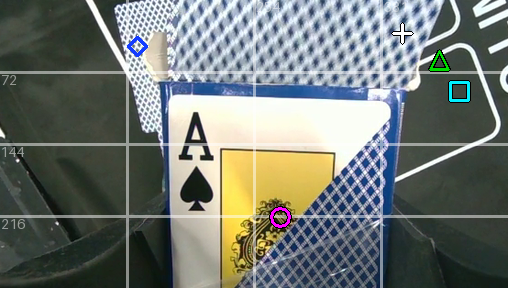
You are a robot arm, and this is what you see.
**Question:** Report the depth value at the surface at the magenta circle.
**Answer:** 11 centimetres

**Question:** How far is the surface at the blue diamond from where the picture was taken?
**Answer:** 27 centimetres

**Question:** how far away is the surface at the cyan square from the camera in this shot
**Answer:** 26 centimetres

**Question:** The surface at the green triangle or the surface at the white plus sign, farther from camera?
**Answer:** the surface at the green triangle

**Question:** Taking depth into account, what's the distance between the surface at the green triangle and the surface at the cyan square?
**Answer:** 3 centimetres

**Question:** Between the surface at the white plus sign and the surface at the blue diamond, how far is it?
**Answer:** 21 centimetres

